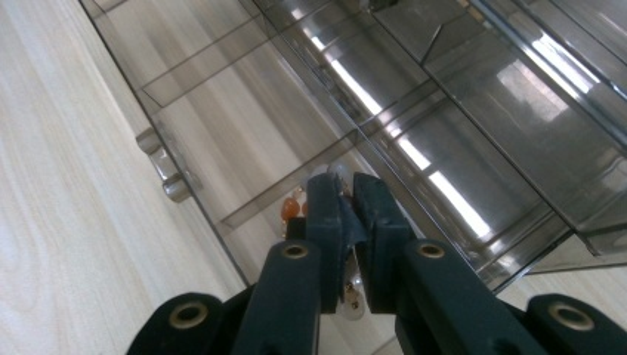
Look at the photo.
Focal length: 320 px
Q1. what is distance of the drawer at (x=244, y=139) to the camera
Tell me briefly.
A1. The camera is 0.181 m from the drawer at (x=244, y=139).

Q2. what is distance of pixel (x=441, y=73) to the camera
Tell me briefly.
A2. The camera is 0.107 m from pixel (x=441, y=73).

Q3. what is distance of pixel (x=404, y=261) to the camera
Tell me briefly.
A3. The camera is 0.068 m from pixel (x=404, y=261).

